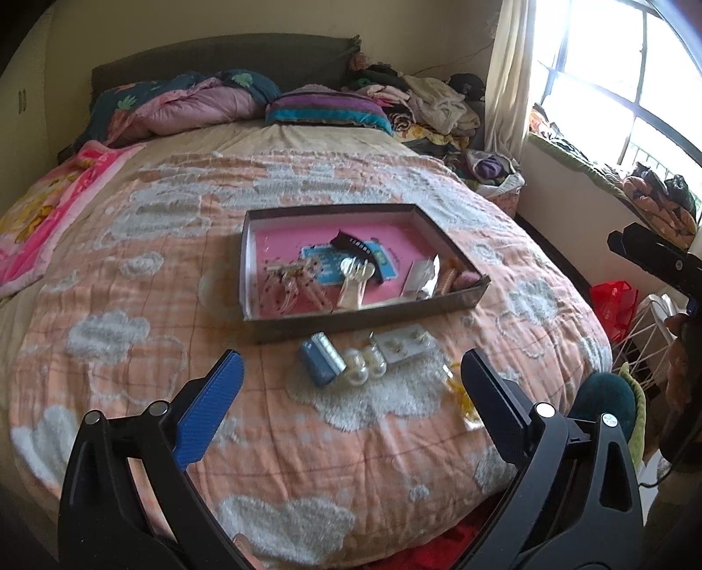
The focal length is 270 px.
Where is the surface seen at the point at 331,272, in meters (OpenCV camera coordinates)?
(-0.024, -0.009, 0.358)

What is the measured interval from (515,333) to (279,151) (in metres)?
0.734

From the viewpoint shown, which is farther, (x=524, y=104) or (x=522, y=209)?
(x=522, y=209)

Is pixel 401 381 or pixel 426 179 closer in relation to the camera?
pixel 401 381

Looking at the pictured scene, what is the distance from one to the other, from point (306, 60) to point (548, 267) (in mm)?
2014

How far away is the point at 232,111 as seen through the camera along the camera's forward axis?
1031 millimetres

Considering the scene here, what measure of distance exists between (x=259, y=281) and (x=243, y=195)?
9.98 inches

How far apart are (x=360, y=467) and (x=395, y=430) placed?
0.050 m

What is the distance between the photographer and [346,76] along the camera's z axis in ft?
5.369

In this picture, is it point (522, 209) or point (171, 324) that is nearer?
point (171, 324)

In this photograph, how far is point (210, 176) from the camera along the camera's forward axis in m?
0.548

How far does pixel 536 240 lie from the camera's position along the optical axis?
5.113 ft

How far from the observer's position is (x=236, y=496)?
157 mm

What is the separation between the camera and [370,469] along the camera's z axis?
7.70 inches

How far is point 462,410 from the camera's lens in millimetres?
239

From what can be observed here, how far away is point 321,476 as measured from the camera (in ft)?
0.605

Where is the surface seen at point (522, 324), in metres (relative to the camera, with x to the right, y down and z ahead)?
(0.260, 0.068, 0.345)

